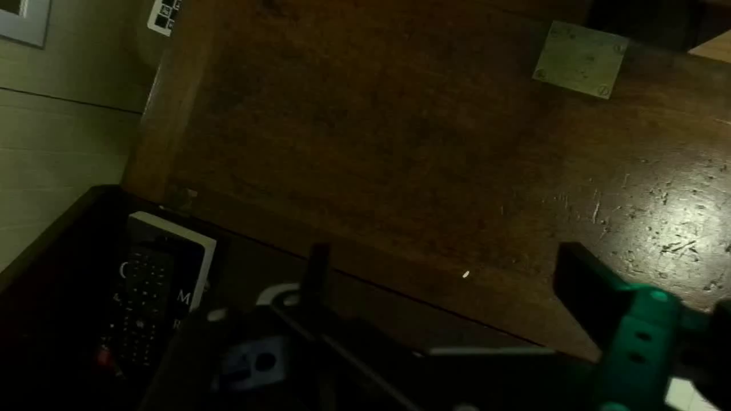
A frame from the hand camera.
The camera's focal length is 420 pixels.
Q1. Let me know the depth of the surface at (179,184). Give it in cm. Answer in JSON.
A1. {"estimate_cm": 51.4}

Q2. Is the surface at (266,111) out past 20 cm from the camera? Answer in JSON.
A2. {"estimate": true}

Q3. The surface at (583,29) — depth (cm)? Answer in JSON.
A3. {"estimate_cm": 40.8}

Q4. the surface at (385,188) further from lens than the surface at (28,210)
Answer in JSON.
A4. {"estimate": false}

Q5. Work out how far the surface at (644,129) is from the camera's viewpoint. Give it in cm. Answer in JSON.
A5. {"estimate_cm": 40.4}

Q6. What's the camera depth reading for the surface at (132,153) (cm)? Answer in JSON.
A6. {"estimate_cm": 52.3}

